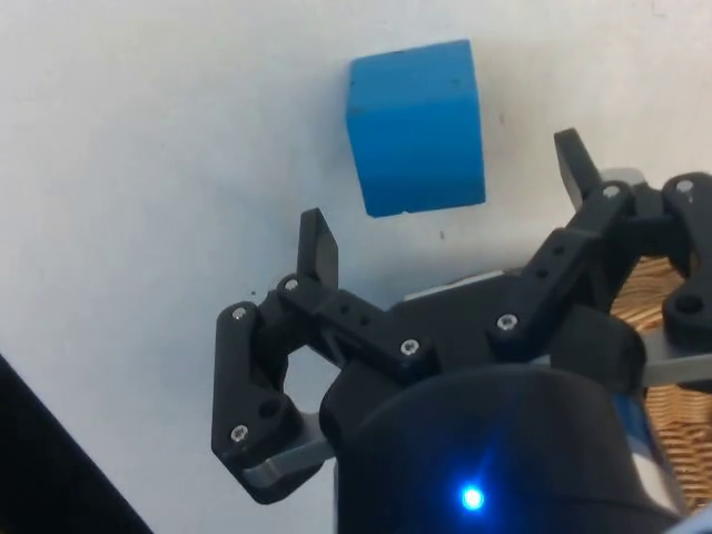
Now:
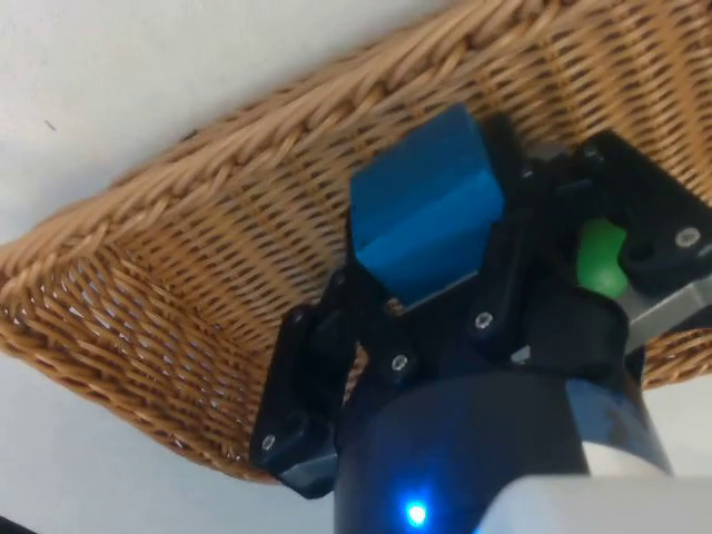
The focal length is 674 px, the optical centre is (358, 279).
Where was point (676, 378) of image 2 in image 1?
out of view
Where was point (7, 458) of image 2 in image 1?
[184, 459]
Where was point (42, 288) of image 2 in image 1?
hidden
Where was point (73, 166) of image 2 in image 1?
[435, 264]
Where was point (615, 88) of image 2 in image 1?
out of view
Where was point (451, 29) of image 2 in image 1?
out of view
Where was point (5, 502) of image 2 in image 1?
[145, 496]
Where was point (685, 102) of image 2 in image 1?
out of view
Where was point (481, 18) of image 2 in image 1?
out of view
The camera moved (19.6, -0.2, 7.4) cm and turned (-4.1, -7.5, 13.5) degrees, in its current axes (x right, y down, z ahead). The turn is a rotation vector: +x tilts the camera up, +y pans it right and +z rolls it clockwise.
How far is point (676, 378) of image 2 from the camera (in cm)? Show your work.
Match in image 1: out of view, so can't triangulate
Estimated depth ≈ 28.1 cm
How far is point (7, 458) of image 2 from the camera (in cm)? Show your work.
Match in image 1: (184, 459)
Lens distortion: small
Corrected for the turn = (184, 459) rotated by (4.1, 7.5, -13.5) degrees = (316, 429)
Disparity in x = 316 - 7 = 309 px
Pixels from centre = 316 - 358 = -42 px
Depth = (focal length · move right - pixels from centre · move ahead) / disparity = (674 · 19.6 - (-42) · 7.4) / 309 = (13210.4 - (-310.8)) / 309 = 13521.2 / 309 = 43.8 cm
